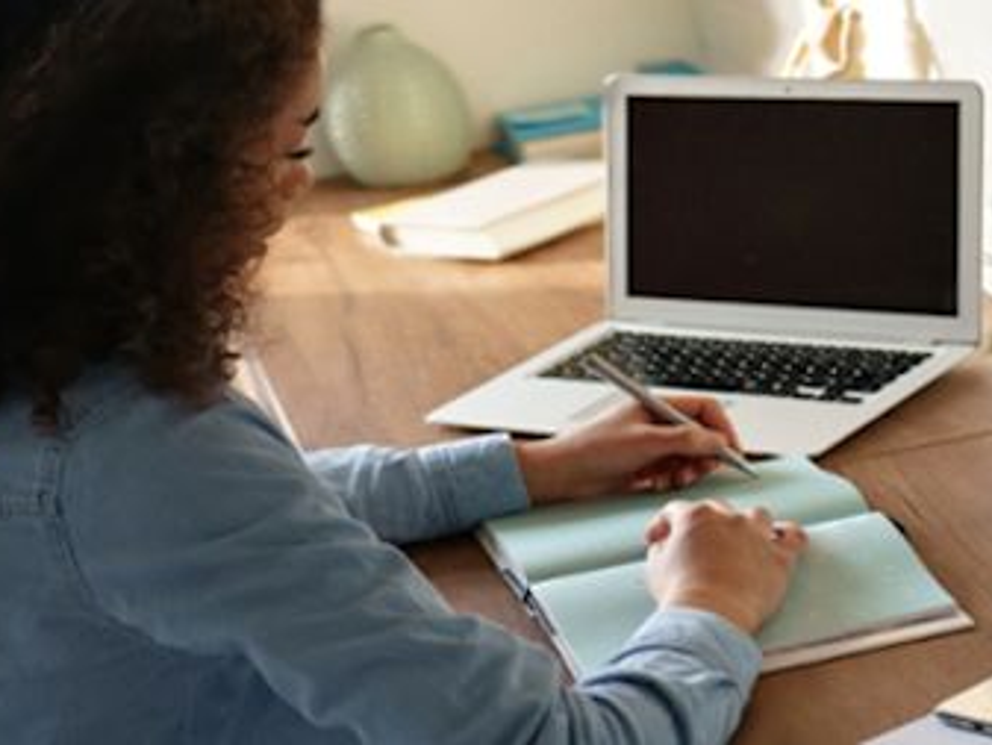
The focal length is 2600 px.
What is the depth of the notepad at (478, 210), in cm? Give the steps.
Edge pixels: (364, 239), (606, 168)
Actual size ≈ 23.8 cm
Size in pixels = sqrt((606 - 364)^2 + (239 - 168)^2) = 252 px
Distance = focal length * actual size / size in pixels = 2600 * 23.8 / 252 = 245.6 cm
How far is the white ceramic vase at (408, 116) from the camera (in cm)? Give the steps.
Edge pixels: (392, 24), (392, 188)
Actual size ≈ 17.0 cm
Size in pixels = 188 - 24 = 164 px
Distance = focal length * actual size / size in pixels = 2600 * 17.0 / 164 = 269.5 cm
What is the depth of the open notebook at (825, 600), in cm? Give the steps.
Edge pixels: (480, 532), (972, 625)
Actual size ≈ 30.7 cm
Size in pixels = sqrt((972 - 480)^2 + (625 - 532)^2) = 501 px
Distance = focal length * actual size / size in pixels = 2600 * 30.7 / 501 = 159.3 cm
